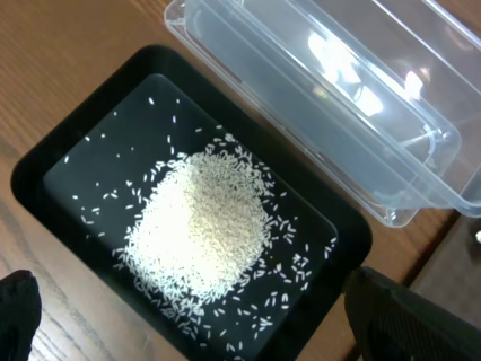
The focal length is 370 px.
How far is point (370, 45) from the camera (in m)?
0.382
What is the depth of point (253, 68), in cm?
34.1
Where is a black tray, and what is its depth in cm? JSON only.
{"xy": [156, 77], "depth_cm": 36.8}
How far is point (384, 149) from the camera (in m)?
0.279
